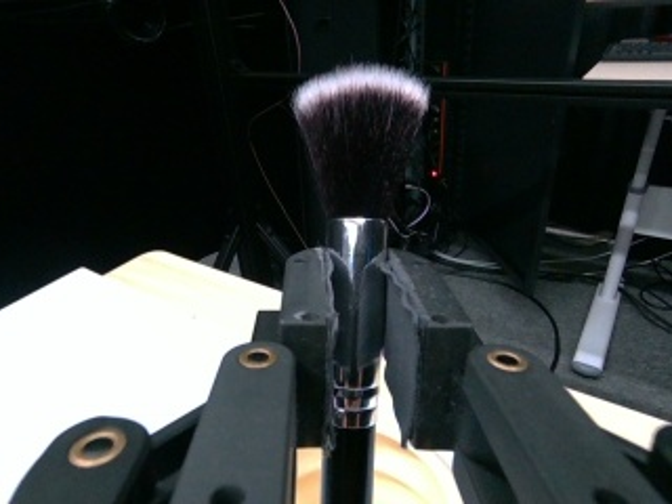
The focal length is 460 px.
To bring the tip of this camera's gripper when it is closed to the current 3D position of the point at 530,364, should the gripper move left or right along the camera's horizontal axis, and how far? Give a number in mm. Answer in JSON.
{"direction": "right", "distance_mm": 25}

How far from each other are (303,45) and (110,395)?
1.05m

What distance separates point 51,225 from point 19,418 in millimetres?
714

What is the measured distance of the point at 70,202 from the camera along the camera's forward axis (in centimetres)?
95.8

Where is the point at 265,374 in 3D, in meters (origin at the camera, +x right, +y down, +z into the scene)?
(-0.010, 0.017, 0.062)

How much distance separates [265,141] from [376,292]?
131.4 cm

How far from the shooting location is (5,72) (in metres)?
0.81

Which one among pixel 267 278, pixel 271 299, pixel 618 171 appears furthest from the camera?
pixel 618 171

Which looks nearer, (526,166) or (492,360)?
(492,360)

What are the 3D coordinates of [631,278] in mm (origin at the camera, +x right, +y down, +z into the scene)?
(1003, 89, 1606)

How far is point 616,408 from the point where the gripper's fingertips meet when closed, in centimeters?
32.9

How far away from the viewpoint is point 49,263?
937mm

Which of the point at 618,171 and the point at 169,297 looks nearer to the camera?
the point at 169,297

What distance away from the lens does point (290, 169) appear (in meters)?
1.39

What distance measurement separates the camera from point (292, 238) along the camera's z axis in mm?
1498

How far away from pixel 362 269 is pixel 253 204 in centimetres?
132.4

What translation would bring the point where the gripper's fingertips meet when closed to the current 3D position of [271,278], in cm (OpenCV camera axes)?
(-22.0, 8.2, 141.9)

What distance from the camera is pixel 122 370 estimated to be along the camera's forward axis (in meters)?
0.38

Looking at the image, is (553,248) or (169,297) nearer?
(169,297)

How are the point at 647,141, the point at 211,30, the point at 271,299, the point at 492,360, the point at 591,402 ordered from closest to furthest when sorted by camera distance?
1. the point at 492,360
2. the point at 591,402
3. the point at 271,299
4. the point at 211,30
5. the point at 647,141

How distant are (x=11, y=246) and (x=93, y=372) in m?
0.66

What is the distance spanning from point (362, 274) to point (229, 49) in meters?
1.22

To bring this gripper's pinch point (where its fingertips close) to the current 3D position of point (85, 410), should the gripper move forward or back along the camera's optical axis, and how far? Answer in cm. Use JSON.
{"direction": "forward", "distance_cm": 22.9}

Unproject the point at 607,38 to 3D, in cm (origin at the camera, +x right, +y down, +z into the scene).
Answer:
(76.0, -59.8, 131.5)

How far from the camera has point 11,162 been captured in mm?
841

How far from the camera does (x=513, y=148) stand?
52.61 inches

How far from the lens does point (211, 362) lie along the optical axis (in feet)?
1.25
